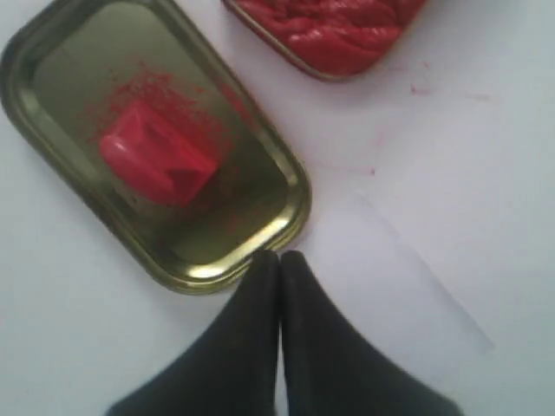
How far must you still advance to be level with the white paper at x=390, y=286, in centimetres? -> 7.4
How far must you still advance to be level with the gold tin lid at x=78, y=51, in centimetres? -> 9.6
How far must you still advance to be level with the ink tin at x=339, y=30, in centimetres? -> 9.0
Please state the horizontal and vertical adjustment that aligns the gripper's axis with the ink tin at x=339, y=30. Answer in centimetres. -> right: 2.8; up: 7.0
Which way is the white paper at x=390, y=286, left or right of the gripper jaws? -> right
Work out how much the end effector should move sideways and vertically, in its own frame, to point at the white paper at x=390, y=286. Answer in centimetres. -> right: 5.6; down: 4.5
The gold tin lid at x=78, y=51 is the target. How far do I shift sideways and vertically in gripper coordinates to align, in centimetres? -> left: 8.5; up: 6.1
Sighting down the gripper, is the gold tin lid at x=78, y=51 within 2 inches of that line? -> no
